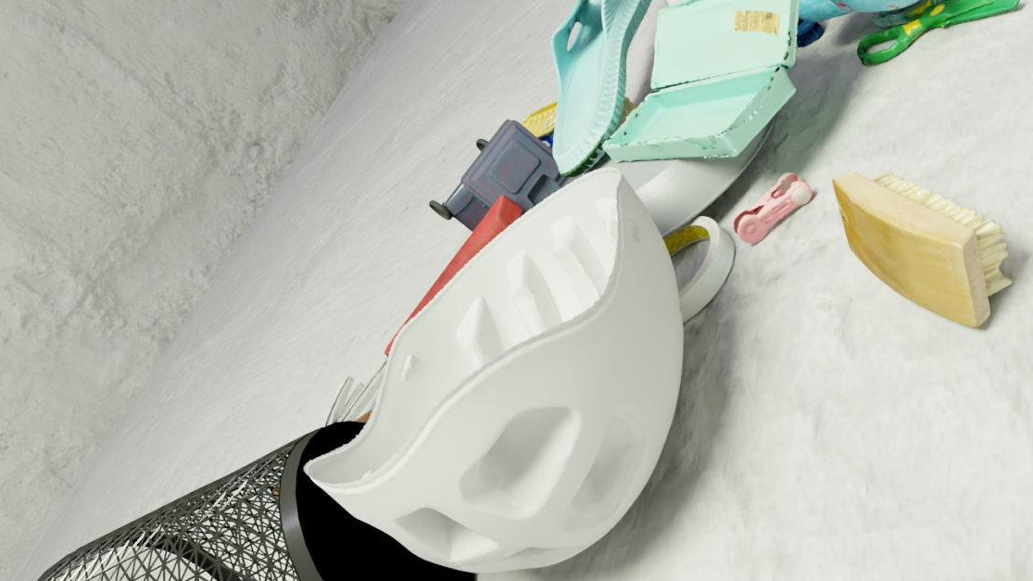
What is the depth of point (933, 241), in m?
0.42
